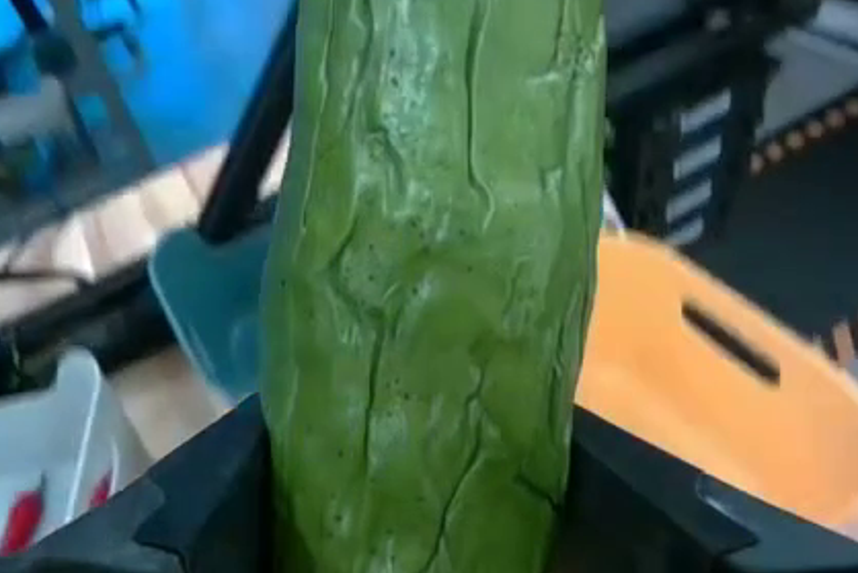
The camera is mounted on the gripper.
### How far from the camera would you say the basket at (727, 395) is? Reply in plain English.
Close to 269 mm.

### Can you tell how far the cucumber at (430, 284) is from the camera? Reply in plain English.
The cucumber at (430, 284) sits about 74 mm away.

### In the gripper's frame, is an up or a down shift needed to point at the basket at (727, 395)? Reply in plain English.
It's down in the gripper's frame.

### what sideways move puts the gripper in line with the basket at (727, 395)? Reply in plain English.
Roughly 146 mm to the right.

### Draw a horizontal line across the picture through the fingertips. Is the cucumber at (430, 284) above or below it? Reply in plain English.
In the picture, the cucumber at (430, 284) is above the fingertips.

